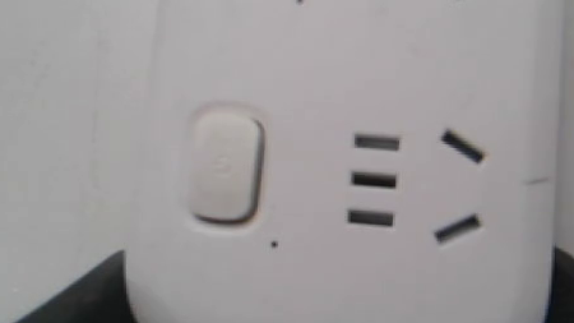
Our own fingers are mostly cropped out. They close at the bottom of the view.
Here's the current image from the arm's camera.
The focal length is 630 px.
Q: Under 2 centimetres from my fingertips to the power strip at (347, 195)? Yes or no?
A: No
